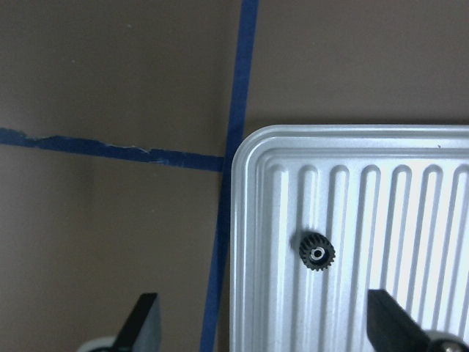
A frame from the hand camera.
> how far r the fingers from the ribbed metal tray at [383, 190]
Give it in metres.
0.115 m
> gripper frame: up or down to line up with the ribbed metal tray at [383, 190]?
up
